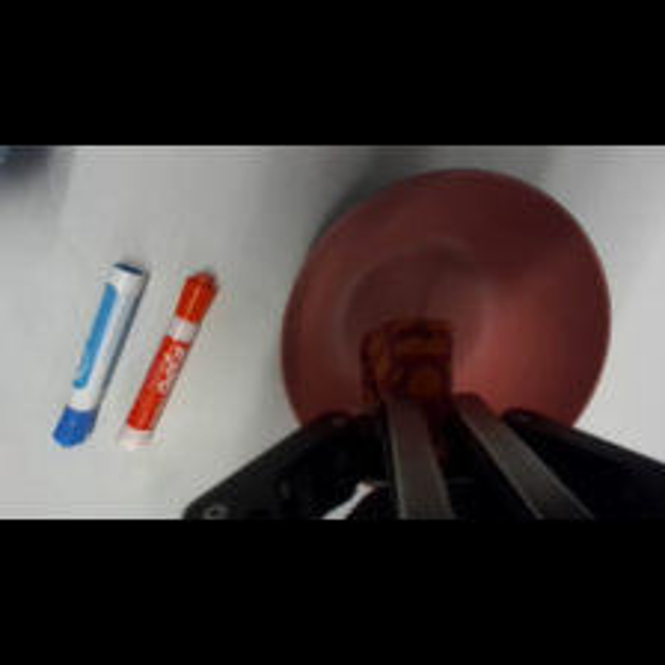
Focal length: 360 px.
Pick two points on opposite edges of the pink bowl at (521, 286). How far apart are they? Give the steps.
Physical span ~ 17.4 cm
Edge pixels: (292, 298), (607, 298)
Span in pixels = 607 - 292 = 315 px
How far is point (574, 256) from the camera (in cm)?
20.0
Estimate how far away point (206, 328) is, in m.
0.233
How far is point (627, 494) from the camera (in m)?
0.086
